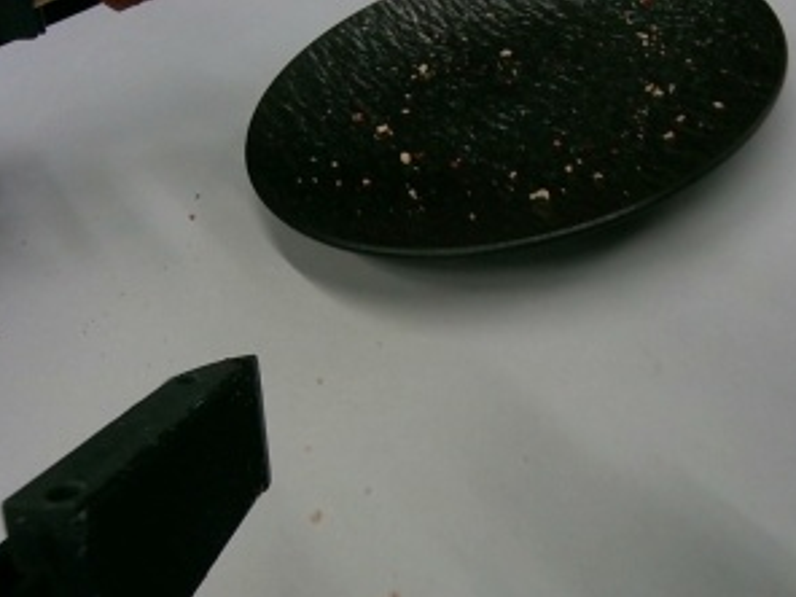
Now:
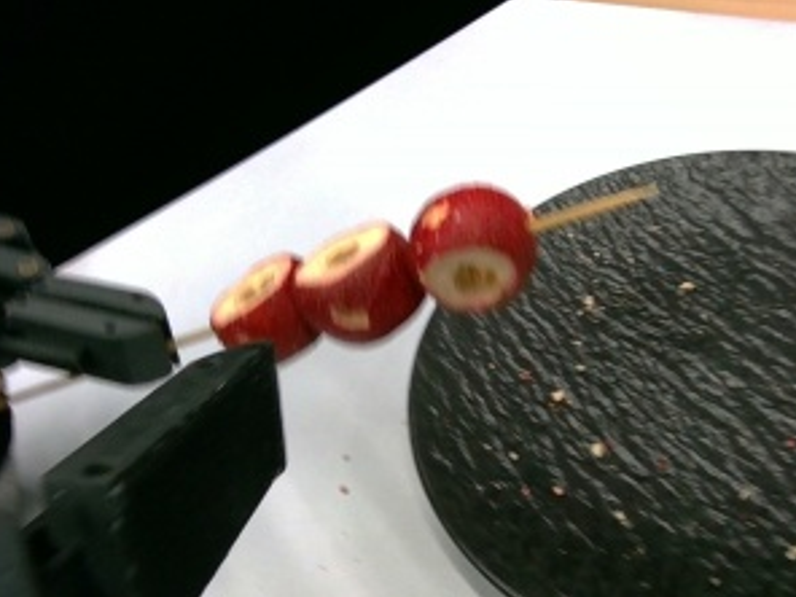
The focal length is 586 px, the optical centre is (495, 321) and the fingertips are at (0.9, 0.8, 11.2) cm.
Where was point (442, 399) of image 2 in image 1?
[279, 129]
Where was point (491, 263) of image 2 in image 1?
out of view
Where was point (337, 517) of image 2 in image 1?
[182, 235]
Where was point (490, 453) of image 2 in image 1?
[315, 163]
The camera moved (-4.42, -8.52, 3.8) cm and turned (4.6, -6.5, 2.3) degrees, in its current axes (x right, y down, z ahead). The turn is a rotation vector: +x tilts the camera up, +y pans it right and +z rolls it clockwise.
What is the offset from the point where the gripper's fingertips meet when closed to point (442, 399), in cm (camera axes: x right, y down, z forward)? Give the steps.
In image 1: (279, 129)
Lens distortion: small
With the camera's turn undone = (279, 129) rotated by (-4.6, 6.5, -2.3) degrees = (349, 192)
Disparity in y = 192 - 399 = -207 px
Pixels from centre = 192 - 321 = -129 px
Depth = (focal length × move down - pixels from centre × move ahead) / disparity = (586 × (-8.52) - (-129) × 3.8) / (-207) = (-4992.72 - (-490.2)) / (-207) = -4502.52 / (-207) = 21.8 cm
Right of the camera = (x - centre x) × depth / focal length = (442 - 495) × 21.8 / 586 = -2.0 cm
Down from the camera = (y - centre y) × depth / focal length = (399 - 321) × 21.8 / 586 = 2.9 cm
Offset = (right, down, depth) - fingertips = (-2.0, 2.9, 21.8) - (0.9, 0.8, 11.2) = (-2.9, 2.1, 10.6) cm
Would closing now pinch that exact spot? no
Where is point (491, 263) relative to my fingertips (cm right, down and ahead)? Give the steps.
In image 1: out of view, so can't triangulate
Depth ≈ 13.6 cm
Right of the camera = (x - centre x) × depth / focal length = (491 - 495) × 13.6 / 586 = -0.1 cm
Down from the camera = (y - centre y) × depth / focal length = (263 - 321) × 13.6 / 586 = -1.3 cm
Offset = (right, down, depth) - fingertips = (-0.1, -1.3, 13.6) - (0.9, 0.8, 11.2) = (-1.0, -2.1, 2.4) cm
Would closing now pinch that exact spot? no
